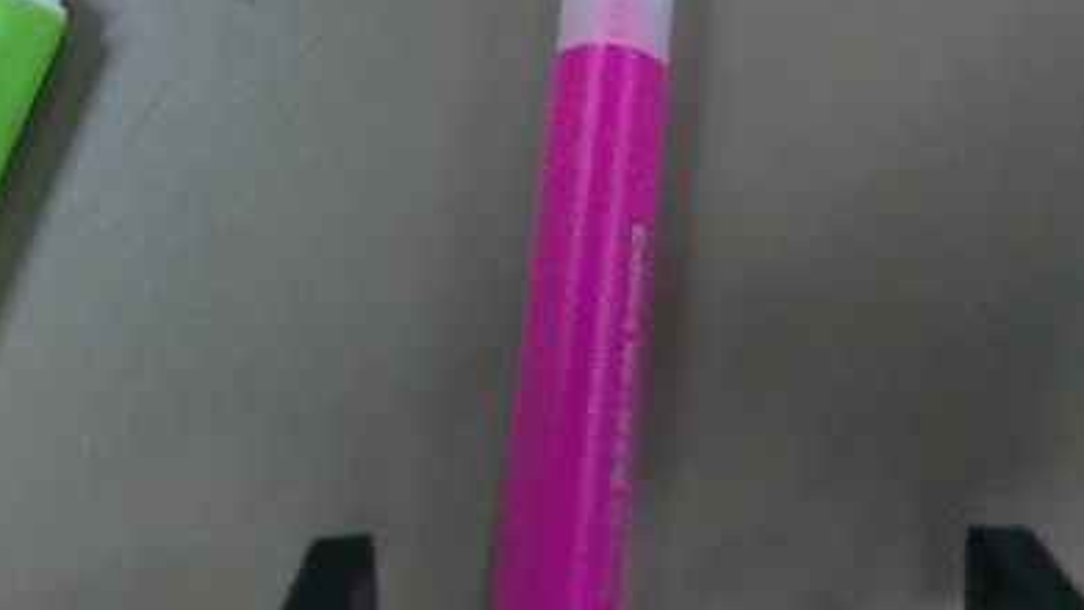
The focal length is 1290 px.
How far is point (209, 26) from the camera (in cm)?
18.7
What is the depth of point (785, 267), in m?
0.17
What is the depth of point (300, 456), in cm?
17.1
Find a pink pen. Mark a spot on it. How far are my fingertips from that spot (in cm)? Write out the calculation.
Where the fingertips would meet: at (666, 592), depth ≈ 16.0 cm
Pink pen: at (569, 478), depth ≈ 15.6 cm
Ahead = object depth − fingertip depth = 15.6 − 16.0 = -0.4 cm
Right of the fingertips ≈ -1.2 cm
Down from the fingertips ≈ -1.6 cm
Distance = √(ahead² + right² + down²) = √((-0.4)² + (-1.2)² + (-1.6)²) = 2.0 cm
